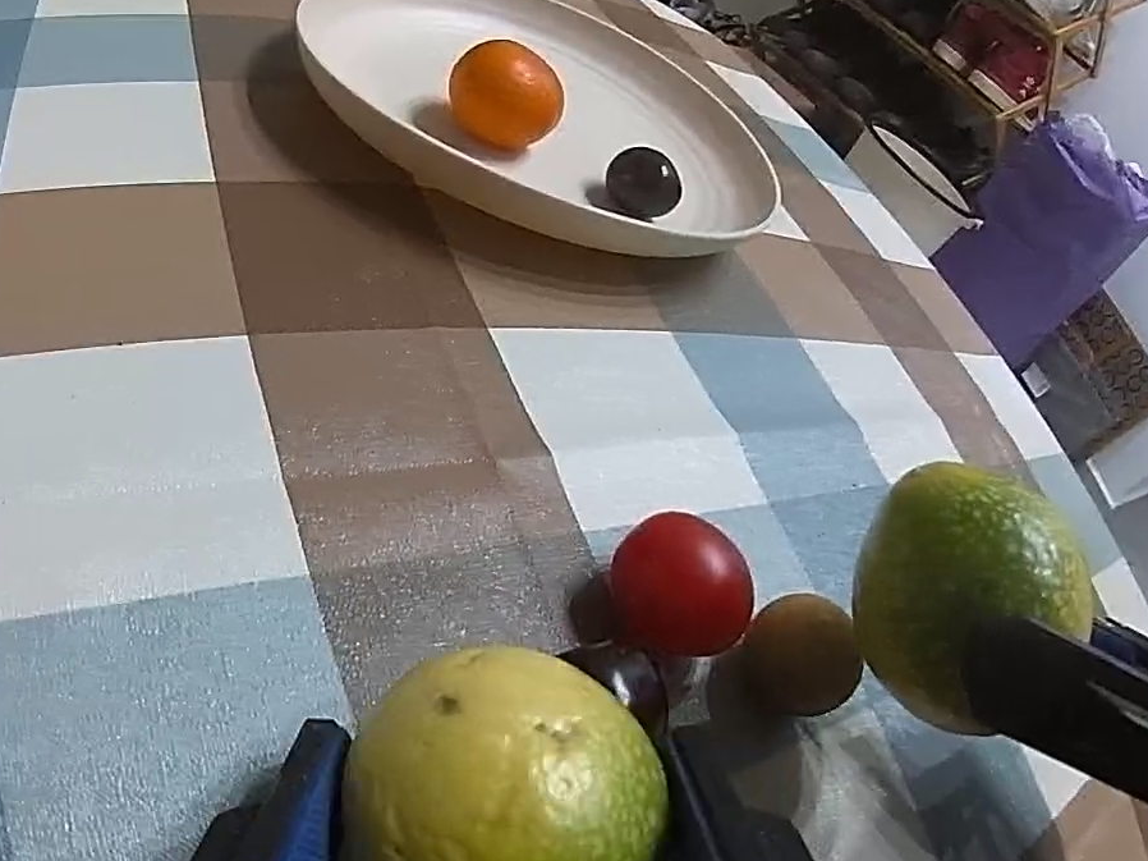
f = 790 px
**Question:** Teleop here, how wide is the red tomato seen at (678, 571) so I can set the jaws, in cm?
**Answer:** 3.0 cm wide.

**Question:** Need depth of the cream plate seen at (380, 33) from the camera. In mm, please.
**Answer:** Approximately 266 mm.

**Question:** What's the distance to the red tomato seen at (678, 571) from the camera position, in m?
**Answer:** It's about 0.156 m away.

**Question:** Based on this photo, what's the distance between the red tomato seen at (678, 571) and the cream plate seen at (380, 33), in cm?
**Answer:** 25.0 cm

